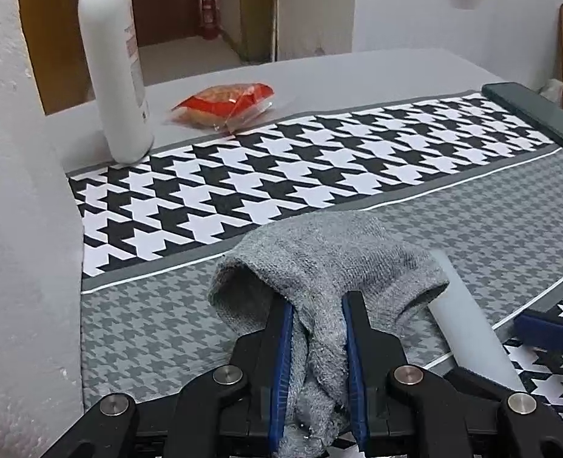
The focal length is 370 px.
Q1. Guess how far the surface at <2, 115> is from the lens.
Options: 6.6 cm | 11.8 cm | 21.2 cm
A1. 11.8 cm

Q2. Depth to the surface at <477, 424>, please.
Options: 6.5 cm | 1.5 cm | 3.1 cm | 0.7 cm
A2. 6.5 cm

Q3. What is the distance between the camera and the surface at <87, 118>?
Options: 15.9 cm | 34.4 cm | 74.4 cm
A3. 34.4 cm

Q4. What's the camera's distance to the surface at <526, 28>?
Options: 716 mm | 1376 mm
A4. 1376 mm

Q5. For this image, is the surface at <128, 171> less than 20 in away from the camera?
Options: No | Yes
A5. Yes

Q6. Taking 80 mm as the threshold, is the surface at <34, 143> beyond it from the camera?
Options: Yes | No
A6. Yes

